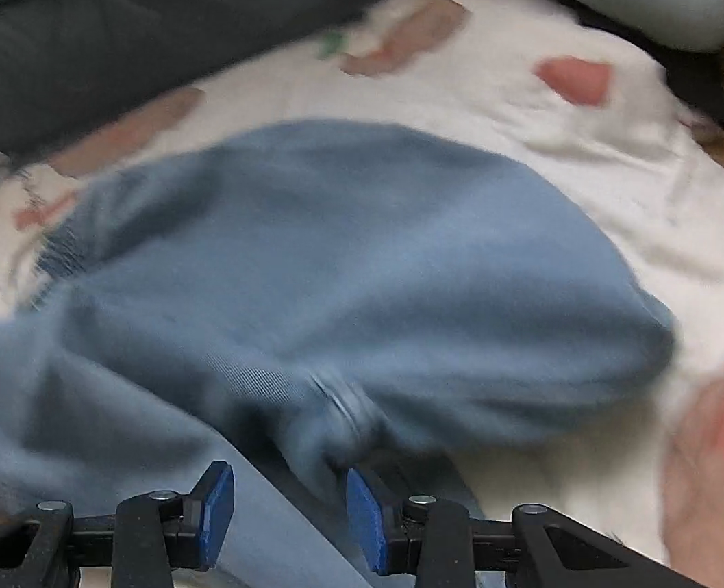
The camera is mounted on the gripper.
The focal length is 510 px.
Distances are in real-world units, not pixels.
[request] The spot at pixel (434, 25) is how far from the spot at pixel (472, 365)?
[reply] 41.3 centimetres or so.
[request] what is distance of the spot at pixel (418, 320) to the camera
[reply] The spot at pixel (418, 320) sits about 26.6 centimetres away.
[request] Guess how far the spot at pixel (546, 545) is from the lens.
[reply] It's about 7.3 centimetres away.
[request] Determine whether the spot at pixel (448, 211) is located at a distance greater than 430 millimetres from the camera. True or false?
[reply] false
